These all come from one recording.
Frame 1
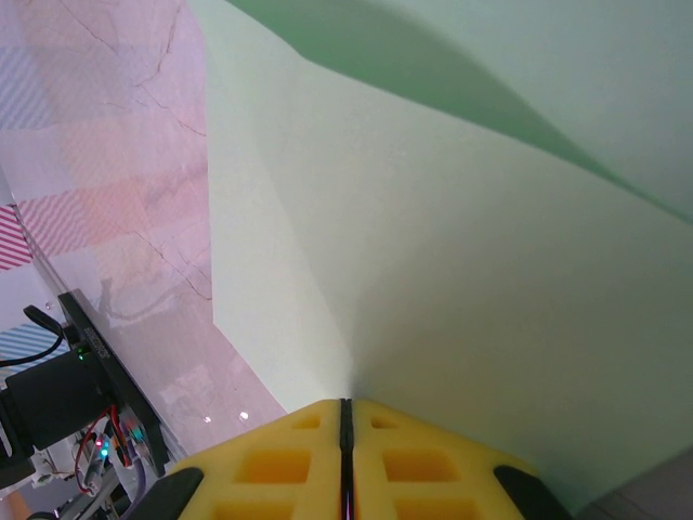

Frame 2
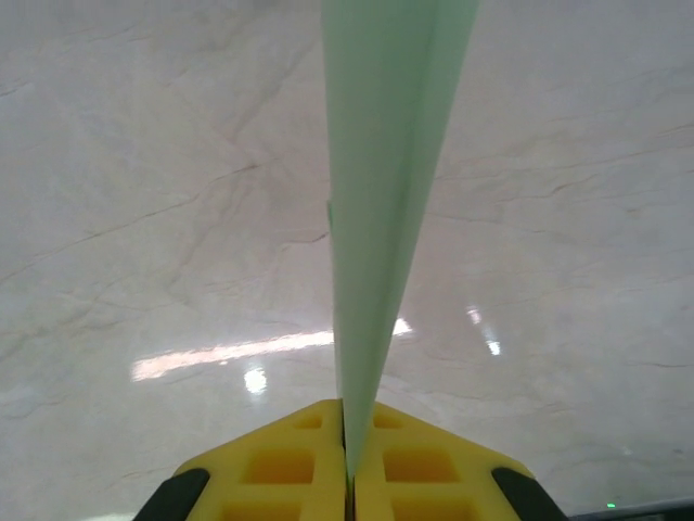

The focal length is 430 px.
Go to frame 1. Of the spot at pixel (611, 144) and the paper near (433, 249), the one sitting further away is the paper near (433, 249).
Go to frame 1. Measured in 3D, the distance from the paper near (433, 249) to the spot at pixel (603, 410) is 29 millimetres.
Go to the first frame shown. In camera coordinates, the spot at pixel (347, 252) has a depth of 77 millimetres.
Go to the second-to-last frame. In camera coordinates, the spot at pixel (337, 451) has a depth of 67 millimetres.
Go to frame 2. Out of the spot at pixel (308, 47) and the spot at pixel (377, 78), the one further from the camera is the spot at pixel (308, 47).
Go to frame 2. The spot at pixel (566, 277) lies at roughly 263 millimetres from the camera.
